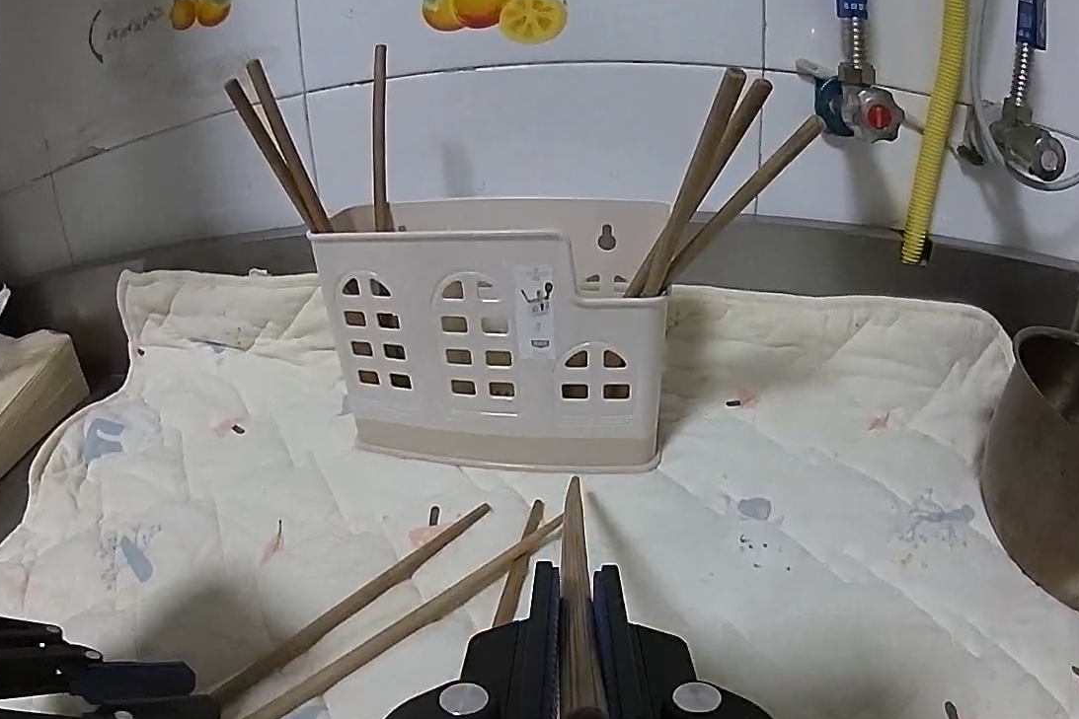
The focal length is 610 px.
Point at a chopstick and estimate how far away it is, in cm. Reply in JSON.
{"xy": [484, 576], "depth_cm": 28.2}
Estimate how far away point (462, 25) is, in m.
0.344
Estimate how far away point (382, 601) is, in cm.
27.3
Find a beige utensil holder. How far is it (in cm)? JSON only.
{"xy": [490, 335], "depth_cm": 30.9}
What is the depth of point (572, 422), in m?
0.336
